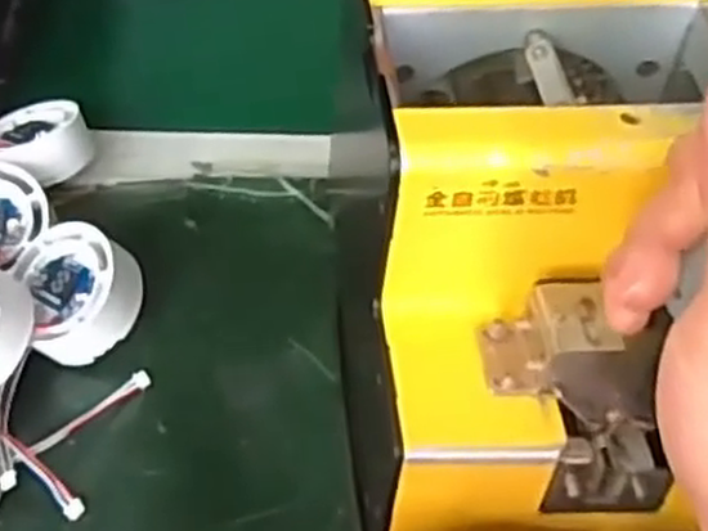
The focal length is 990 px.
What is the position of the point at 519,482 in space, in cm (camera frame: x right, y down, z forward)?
(4.9, 6.6, 32.5)

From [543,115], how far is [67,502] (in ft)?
0.701

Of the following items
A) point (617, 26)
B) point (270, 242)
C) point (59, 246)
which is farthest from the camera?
point (270, 242)

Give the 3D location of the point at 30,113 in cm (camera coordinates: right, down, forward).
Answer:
(-16.2, -7.5, 47.2)

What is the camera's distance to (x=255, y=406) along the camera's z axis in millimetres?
395

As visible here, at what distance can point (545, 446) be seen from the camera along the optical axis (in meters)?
0.307

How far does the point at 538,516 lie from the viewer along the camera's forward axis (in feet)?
1.081

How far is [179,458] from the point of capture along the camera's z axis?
0.373 m

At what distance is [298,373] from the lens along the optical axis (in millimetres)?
409

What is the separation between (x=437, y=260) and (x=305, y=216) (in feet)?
0.445

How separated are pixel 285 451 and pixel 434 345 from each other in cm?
9.1

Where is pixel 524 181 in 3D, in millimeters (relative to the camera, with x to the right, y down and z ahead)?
(49, -25, 297)

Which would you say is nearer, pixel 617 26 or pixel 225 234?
pixel 617 26

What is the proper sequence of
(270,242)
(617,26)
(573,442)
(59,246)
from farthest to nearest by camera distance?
(270,242) > (59,246) > (617,26) > (573,442)

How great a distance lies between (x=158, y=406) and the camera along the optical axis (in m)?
0.386

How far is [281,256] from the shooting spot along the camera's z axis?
45.1cm

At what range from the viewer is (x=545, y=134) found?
11.74 inches

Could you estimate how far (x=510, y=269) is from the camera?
13.41 inches

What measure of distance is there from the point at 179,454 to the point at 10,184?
0.473ft

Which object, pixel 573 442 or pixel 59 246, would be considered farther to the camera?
pixel 59 246

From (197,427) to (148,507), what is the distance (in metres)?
0.037

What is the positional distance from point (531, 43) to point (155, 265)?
191 mm
